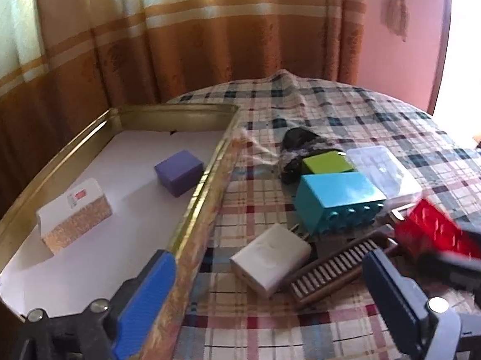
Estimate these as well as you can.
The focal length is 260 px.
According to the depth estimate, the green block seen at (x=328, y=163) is 23 cm from the camera.
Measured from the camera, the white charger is 16 cm away.
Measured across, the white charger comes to 5 cm.
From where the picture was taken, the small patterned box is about 18 cm away.
